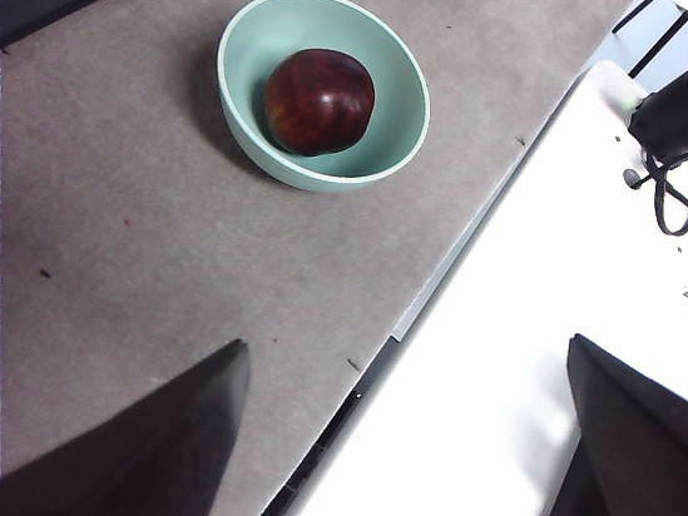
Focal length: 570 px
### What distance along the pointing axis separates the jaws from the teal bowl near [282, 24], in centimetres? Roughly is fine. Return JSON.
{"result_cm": 25}

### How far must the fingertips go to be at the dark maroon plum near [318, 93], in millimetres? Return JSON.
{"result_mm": 214}

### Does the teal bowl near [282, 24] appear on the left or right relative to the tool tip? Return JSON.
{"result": "left"}

